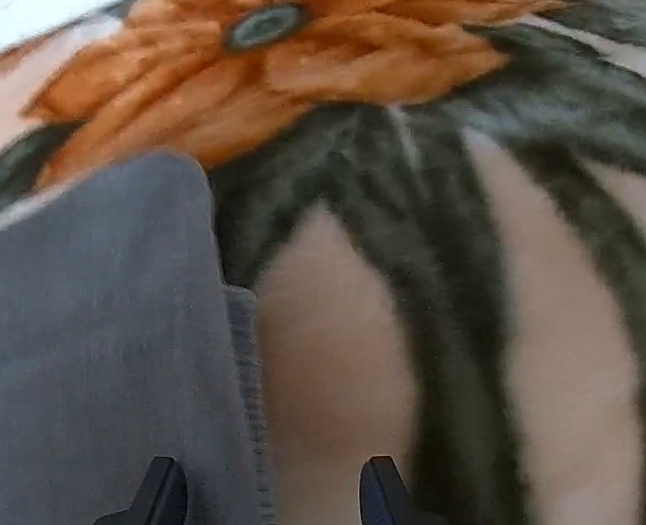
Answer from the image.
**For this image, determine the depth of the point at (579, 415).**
approx. 13.3 cm

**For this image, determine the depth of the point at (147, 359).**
approx. 13.8 cm

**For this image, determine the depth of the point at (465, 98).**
approx. 25.2 cm

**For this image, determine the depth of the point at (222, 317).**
approx. 14.0 cm

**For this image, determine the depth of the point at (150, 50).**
approx. 45.8 cm

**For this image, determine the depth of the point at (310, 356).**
approx. 16.7 cm

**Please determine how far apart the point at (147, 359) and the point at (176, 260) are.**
approx. 3.3 cm

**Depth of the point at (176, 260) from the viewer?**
approx. 15.5 cm

